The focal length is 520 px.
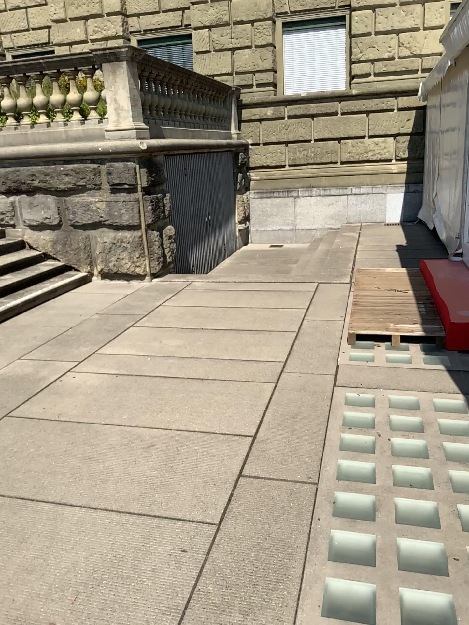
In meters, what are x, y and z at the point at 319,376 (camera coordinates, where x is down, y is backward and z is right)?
(0.51, -3.73, 0.62)

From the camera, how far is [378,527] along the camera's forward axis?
220cm

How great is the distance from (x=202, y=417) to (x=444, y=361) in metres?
1.96

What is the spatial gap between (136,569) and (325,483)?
0.97 m

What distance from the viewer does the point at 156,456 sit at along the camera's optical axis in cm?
280

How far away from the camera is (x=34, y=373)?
13.6 ft

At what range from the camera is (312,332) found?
465cm

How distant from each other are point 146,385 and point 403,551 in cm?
213

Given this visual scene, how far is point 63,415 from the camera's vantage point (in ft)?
11.0

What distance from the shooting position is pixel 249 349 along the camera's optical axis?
431cm

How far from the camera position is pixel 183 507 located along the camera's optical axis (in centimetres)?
238

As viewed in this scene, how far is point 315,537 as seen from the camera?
218 centimetres

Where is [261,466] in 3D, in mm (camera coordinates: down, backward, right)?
(831, -2686, 144)

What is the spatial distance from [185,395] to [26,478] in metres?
1.15

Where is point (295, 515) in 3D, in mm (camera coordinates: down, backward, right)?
(934, -2314, 277)

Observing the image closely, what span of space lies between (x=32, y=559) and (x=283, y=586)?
103 centimetres

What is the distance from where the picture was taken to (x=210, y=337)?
4.69m

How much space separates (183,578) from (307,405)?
5.02ft
